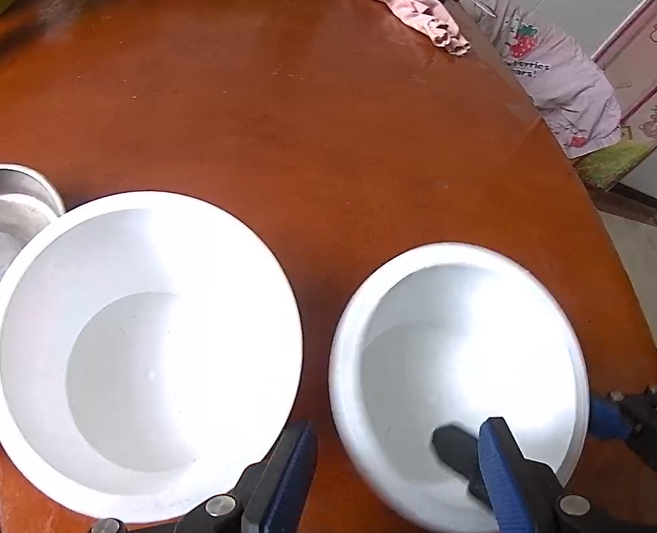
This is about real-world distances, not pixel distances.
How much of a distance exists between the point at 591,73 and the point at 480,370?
3.781 feet

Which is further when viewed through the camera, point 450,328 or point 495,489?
point 450,328

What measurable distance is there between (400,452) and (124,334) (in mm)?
122

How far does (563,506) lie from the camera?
61 mm

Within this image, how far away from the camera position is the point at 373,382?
15.3 cm

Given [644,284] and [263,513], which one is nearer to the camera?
[263,513]

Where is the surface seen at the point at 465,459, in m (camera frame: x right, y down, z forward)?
(0.046, 0.066, 0.123)

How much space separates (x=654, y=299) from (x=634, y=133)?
910mm

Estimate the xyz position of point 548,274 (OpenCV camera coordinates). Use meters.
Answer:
(0.155, 0.003, 0.259)

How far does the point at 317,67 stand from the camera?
1.024ft

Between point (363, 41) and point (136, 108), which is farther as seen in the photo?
point (363, 41)

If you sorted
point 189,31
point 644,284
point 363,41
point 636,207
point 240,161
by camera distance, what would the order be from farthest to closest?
point 636,207 > point 644,284 > point 363,41 > point 189,31 > point 240,161

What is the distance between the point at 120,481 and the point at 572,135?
131.4 cm

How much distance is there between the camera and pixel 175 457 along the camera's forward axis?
13.4 centimetres

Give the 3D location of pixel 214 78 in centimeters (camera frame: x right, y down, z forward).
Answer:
(-8.8, -13.9, 27.0)

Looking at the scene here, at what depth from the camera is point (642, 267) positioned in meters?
1.78

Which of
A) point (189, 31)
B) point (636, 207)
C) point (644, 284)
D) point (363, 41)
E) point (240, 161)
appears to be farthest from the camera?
point (636, 207)

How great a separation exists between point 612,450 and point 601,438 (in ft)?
0.31

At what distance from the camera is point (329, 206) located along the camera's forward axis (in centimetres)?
23.1

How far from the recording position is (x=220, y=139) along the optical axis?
237 mm

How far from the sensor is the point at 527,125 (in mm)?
382

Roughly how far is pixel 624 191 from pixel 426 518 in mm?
2670

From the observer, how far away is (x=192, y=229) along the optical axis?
0.14m
